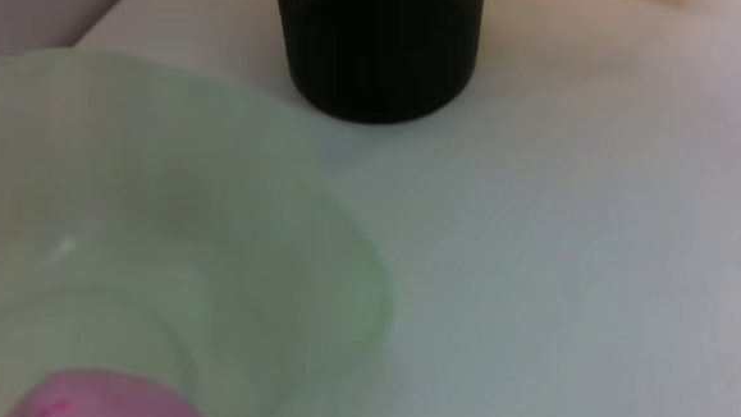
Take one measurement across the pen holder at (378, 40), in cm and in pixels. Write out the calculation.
Actual span ≈ 7.7 cm
Edge pixels: (286, 49), (478, 49)
Span in pixels = 478 - 286 = 192 px
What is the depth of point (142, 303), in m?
0.28
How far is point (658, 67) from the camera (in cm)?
32.1
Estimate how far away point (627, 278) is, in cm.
27.1
